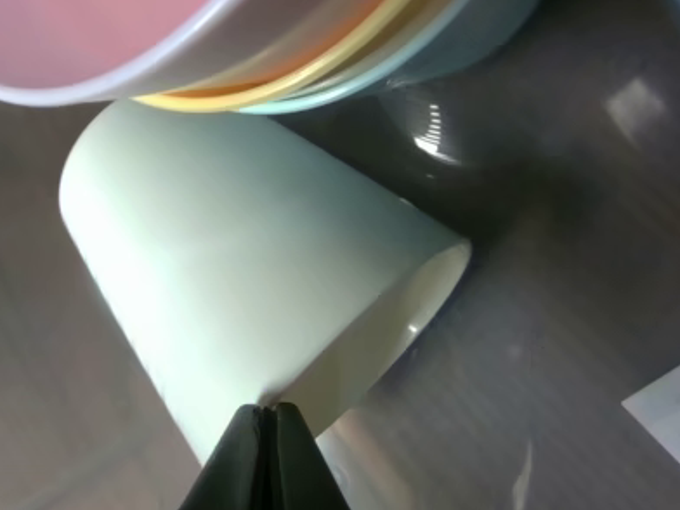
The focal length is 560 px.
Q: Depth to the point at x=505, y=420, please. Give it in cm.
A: 16.3
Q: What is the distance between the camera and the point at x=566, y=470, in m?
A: 0.159
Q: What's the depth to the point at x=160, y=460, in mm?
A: 211
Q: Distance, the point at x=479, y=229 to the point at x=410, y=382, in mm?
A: 49
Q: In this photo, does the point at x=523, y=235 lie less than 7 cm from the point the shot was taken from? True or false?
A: False
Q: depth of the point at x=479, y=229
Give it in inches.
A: 6.3
